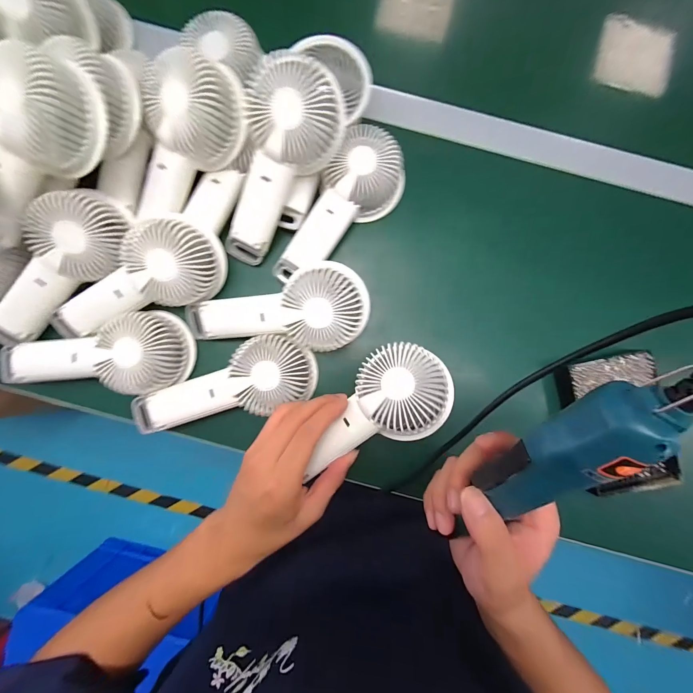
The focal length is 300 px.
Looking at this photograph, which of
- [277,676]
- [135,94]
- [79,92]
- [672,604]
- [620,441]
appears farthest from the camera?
[672,604]

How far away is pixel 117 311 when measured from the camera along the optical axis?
0.298 metres

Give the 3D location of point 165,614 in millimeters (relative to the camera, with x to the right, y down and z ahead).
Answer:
(-148, 219, 246)

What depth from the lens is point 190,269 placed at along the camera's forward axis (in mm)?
291

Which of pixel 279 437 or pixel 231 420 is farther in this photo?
pixel 231 420

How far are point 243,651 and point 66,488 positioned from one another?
4.741 feet

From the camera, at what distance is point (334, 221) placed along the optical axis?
30.8cm

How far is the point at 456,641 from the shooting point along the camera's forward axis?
0.244 metres

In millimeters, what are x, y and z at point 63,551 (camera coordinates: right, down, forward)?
(-1071, 775, 1140)

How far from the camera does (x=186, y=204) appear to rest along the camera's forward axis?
311 millimetres

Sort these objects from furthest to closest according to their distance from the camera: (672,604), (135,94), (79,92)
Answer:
(672,604) > (135,94) > (79,92)

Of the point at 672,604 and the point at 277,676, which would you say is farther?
the point at 672,604

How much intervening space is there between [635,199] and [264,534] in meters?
0.631

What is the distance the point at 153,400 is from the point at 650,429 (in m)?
0.363

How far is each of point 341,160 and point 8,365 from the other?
391mm

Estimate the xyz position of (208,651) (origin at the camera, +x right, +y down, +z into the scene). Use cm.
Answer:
(-10.9, 24.1, 23.8)

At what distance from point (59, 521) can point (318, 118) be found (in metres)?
1.651

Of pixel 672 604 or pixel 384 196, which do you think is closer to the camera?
pixel 384 196

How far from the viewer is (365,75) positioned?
0.301 metres

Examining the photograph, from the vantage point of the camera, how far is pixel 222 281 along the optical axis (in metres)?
0.323

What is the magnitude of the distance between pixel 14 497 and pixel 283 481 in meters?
1.522

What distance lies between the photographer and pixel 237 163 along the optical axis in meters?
0.302

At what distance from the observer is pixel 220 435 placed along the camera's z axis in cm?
32.9
